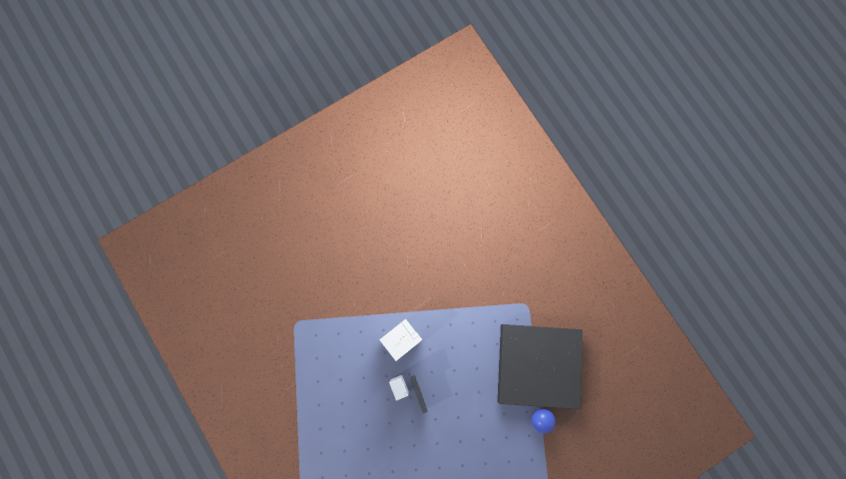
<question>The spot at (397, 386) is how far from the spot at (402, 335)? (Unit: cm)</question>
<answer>9.0 centimeters</answer>
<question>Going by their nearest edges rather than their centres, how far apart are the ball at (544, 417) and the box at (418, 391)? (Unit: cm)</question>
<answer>19.5 centimeters</answer>
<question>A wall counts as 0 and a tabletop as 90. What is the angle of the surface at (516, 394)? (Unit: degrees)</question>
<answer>90°</answer>
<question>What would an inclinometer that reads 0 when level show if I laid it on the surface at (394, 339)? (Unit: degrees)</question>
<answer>0°</answer>
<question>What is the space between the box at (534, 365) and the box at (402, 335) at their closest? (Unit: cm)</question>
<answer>15.0 centimeters</answer>
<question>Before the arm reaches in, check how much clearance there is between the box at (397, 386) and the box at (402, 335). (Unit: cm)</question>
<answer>3.0 centimeters</answer>
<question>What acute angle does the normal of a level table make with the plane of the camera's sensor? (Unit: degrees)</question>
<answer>81°</answer>
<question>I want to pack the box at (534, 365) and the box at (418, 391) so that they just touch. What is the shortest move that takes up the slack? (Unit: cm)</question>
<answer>13.3 centimeters</answer>
